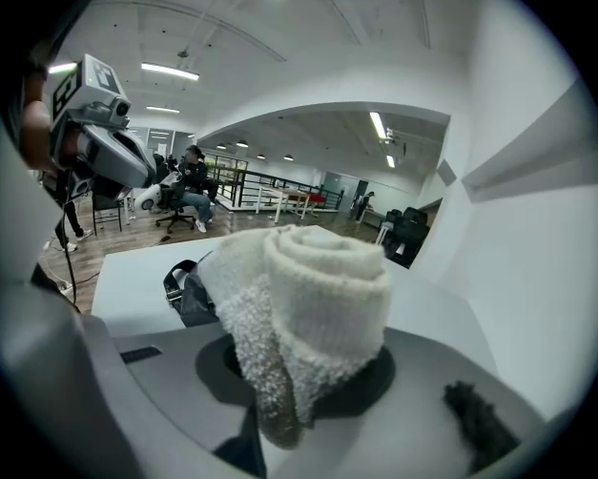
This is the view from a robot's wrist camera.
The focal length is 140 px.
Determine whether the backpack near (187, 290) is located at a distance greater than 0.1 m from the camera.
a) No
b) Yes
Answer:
b) Yes
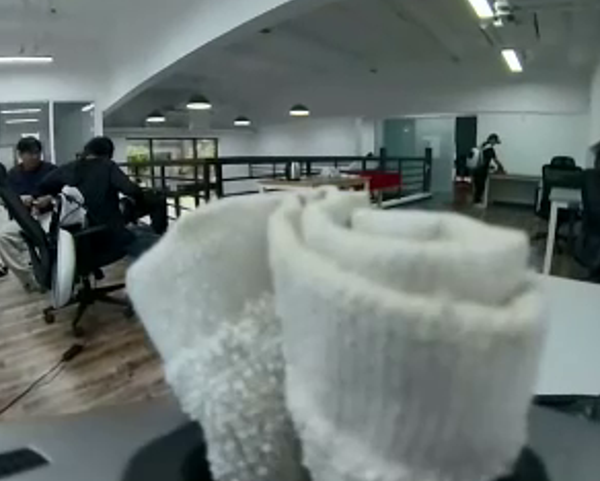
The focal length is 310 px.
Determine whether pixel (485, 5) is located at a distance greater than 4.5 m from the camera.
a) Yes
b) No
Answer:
b) No
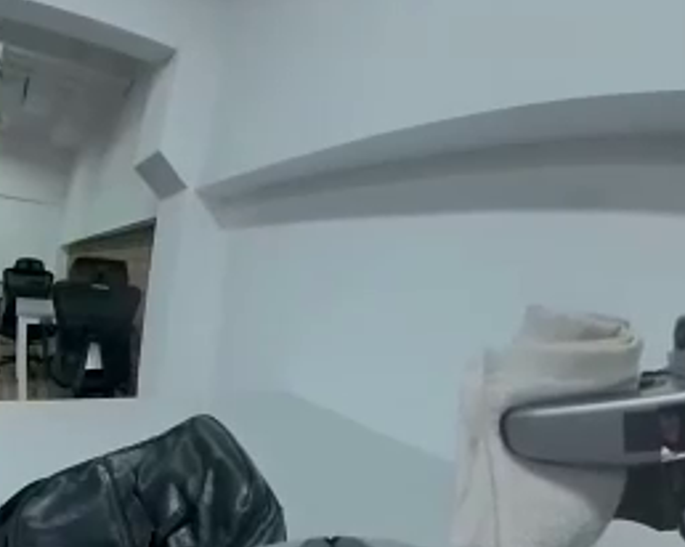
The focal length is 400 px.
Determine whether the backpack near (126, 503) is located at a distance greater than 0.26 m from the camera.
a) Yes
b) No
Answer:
a) Yes
